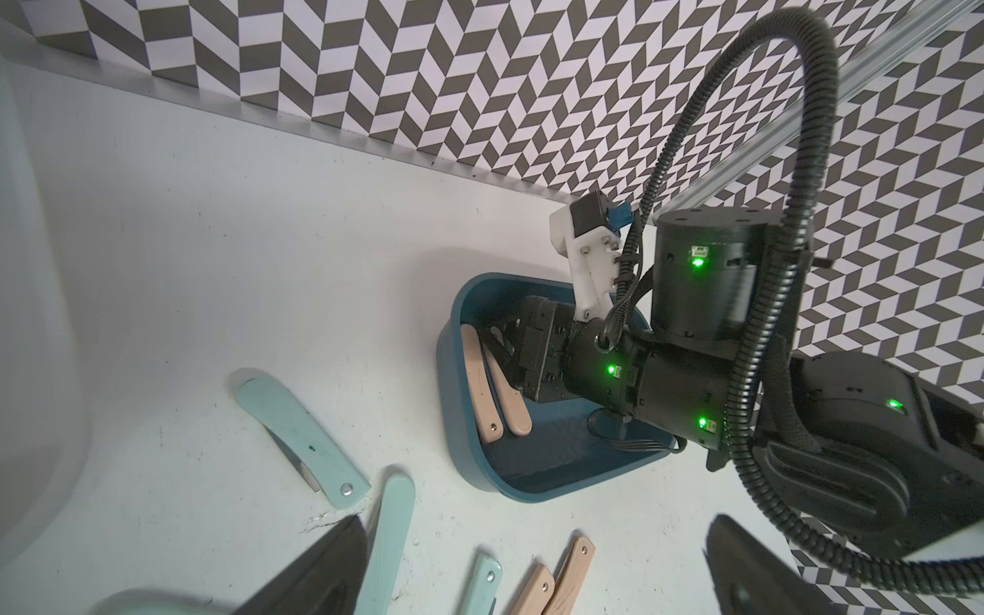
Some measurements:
Is the tool tip left of the blue storage box located at (538, 466)? (yes/no) Yes.
How much more forward travel do the fingers need to be level with the blue storage box located at (538, 466)? (Unit: cm) 17.0
